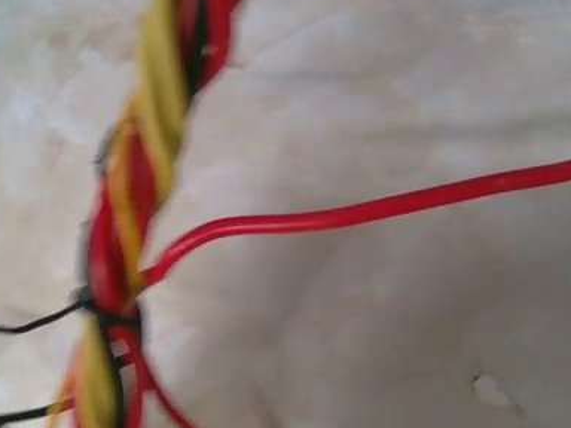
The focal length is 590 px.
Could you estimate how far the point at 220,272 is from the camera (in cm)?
15.3

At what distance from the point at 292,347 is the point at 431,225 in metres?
0.044

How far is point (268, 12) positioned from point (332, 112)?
0.037 meters

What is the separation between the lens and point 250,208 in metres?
0.154

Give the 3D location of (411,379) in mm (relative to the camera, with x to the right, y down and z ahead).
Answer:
(28, 37, 127)

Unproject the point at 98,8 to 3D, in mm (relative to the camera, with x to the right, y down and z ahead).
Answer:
(-61, -67, 195)

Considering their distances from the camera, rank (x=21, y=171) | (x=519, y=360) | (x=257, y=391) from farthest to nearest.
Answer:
(x=21, y=171) > (x=257, y=391) > (x=519, y=360)

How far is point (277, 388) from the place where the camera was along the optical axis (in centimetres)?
13.9

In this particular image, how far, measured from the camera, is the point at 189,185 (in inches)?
6.44

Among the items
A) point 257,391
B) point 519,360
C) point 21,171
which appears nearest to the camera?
point 519,360

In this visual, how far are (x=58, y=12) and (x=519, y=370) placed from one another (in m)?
0.181

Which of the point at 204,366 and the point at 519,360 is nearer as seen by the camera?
the point at 519,360

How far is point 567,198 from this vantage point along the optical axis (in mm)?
124

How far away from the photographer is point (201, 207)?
0.526ft

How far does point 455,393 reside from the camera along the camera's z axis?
12.3 centimetres

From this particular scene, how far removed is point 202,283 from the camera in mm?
154

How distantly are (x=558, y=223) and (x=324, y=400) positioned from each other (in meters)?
0.064

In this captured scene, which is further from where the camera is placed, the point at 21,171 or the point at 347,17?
the point at 21,171

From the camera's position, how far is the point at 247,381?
0.468 feet

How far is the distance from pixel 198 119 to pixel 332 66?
4.1 centimetres

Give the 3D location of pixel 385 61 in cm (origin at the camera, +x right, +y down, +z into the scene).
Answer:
(2.5, -3.7, 14.9)

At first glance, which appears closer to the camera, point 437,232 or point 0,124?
point 437,232
